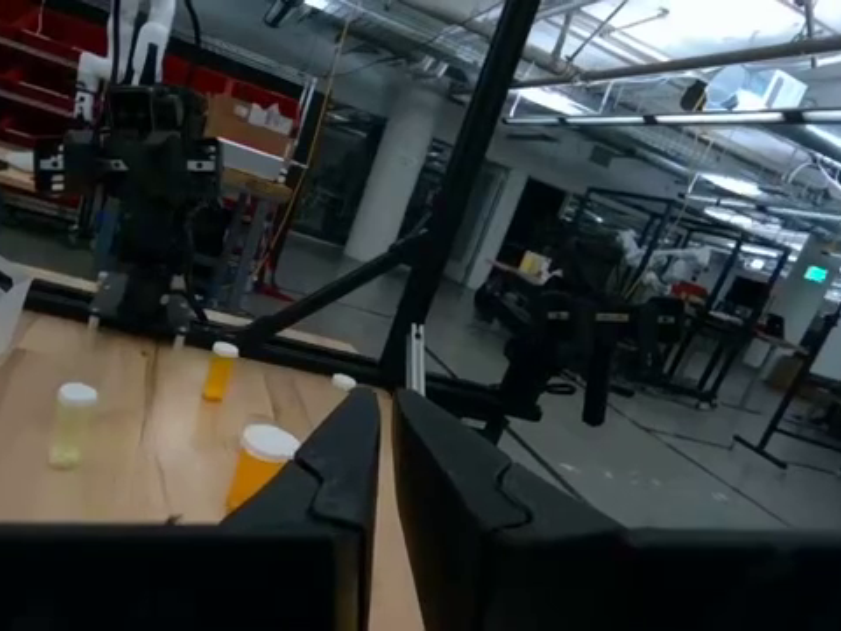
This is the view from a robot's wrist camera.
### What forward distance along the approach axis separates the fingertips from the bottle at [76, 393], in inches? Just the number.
10.8

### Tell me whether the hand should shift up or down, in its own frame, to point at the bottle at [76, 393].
down

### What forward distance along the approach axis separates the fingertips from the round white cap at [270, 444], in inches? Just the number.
10.7

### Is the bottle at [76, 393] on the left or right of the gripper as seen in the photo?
left

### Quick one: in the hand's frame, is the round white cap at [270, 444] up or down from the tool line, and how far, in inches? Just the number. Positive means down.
7.0

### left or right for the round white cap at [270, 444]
left

